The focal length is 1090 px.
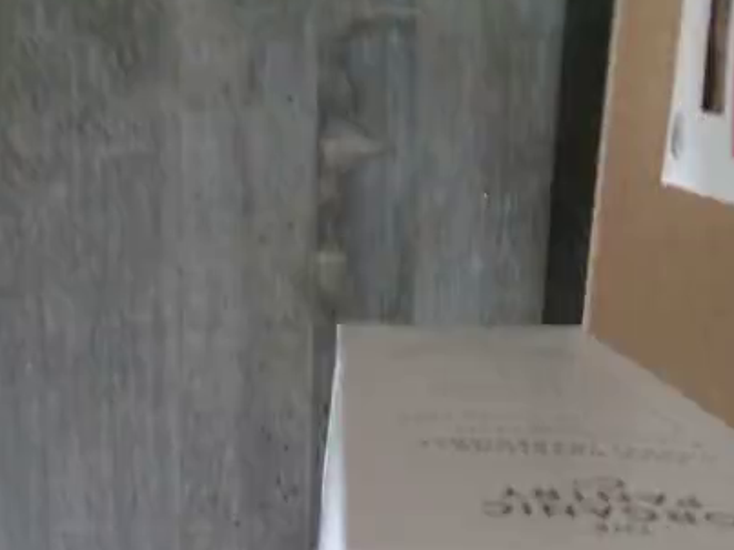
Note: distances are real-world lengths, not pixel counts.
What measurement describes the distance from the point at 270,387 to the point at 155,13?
15.5 centimetres

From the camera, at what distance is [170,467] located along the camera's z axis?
45.5 centimetres

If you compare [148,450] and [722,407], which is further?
[148,450]

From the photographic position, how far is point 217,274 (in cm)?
44.1

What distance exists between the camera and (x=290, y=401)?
455mm

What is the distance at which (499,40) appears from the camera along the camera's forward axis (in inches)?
17.17

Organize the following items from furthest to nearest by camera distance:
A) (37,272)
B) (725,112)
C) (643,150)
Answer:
(37,272) > (643,150) > (725,112)

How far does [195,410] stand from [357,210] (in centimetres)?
10.7

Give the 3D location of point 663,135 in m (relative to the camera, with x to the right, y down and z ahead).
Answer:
(0.098, -0.046, 0.376)

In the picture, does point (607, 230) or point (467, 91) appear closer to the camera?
point (607, 230)

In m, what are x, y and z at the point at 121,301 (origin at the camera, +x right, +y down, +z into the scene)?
(-0.100, 0.011, 0.439)

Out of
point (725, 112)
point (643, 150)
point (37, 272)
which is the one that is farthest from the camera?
point (37, 272)

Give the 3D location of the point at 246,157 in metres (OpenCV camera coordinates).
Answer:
(-0.048, -0.046, 0.434)

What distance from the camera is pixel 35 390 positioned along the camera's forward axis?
443 mm

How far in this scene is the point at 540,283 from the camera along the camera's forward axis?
45.6 cm

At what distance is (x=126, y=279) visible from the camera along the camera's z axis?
438 millimetres

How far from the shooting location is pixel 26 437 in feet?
1.465

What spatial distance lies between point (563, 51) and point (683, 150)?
0.309ft

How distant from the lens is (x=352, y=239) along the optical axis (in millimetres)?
445

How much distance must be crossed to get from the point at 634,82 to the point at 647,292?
0.071 metres

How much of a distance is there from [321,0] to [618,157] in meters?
0.130

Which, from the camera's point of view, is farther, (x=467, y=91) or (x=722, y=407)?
(x=467, y=91)

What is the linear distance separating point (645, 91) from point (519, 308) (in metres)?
0.117
